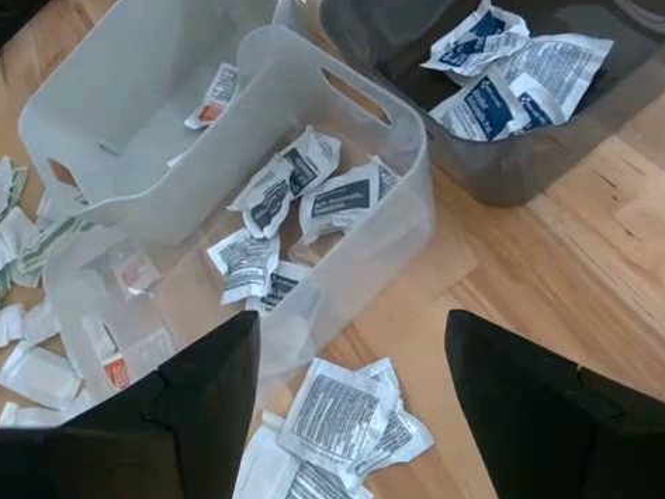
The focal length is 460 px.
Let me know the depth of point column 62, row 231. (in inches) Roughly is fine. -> 15 in
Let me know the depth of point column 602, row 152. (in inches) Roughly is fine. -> 9 in
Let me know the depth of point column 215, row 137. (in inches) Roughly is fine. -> 11 in
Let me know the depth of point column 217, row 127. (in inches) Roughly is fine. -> 11 in
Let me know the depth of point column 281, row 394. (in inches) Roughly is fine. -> 10 in
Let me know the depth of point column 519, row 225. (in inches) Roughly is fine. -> 10 in
